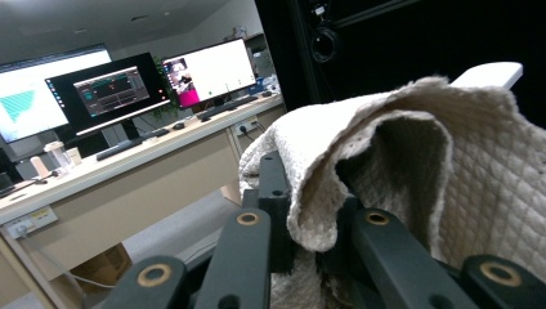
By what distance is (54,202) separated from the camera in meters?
1.307

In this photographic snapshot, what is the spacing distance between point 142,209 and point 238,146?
2.208 feet

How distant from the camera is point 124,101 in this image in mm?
1784

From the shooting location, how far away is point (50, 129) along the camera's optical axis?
11.719 ft

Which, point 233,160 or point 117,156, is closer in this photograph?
point 117,156

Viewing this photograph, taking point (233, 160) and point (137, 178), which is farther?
point (233, 160)

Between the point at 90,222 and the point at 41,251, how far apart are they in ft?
0.747

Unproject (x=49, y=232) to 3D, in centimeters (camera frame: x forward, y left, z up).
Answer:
(131.8, 106.2, -36.8)

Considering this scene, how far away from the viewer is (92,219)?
1.415m

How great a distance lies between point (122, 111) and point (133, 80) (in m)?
0.210

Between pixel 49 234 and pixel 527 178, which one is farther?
pixel 49 234

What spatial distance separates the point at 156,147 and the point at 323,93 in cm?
97.8

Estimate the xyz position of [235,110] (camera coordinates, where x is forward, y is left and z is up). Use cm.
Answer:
(185.5, 24.9, 29.8)

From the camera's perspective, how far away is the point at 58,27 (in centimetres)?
413.0

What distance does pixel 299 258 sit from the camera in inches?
3.24

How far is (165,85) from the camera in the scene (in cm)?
191.8

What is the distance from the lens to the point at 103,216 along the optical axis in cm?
144.3
